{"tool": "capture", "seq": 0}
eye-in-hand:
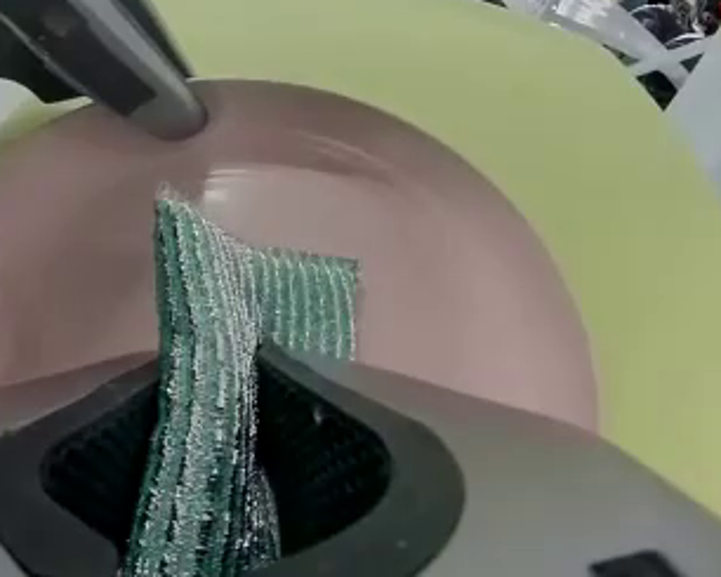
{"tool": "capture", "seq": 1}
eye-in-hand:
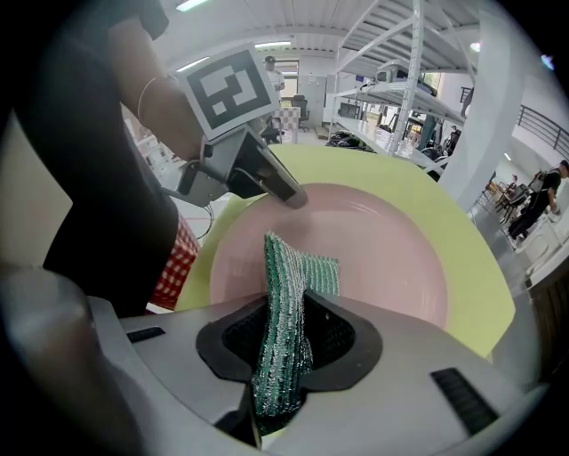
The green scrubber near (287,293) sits 8.7 centimeters from the camera.
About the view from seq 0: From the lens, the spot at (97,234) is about 12.6 centimeters away.
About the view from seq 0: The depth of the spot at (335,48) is 25.5 centimeters.
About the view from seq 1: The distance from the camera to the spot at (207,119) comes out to 7.6 centimeters.
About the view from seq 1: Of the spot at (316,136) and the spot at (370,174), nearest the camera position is the spot at (370,174).
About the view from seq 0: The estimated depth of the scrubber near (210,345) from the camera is 9.3 centimeters.
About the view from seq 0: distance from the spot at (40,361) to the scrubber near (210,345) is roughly 8.3 centimeters
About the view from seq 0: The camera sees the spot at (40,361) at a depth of 10.6 centimeters.
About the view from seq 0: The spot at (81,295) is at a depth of 11.8 centimeters.
